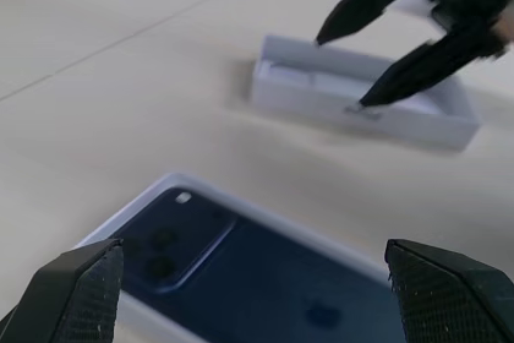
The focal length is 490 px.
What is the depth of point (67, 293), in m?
0.072
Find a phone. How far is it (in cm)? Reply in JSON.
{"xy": [307, 321], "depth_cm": 21.2}
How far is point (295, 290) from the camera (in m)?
0.224
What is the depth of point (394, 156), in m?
0.348
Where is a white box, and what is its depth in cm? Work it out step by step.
Location: (305, 70)
Edge pixels: (255, 69), (478, 118)
Apparent span = sqrt((478 - 255)^2 + (118 - 69)^2) = 228 px
True span: about 18.1 cm
Distance from the camera = focal length * true span / apparent span = 490 * 18.1 / 228 = 38.9 cm
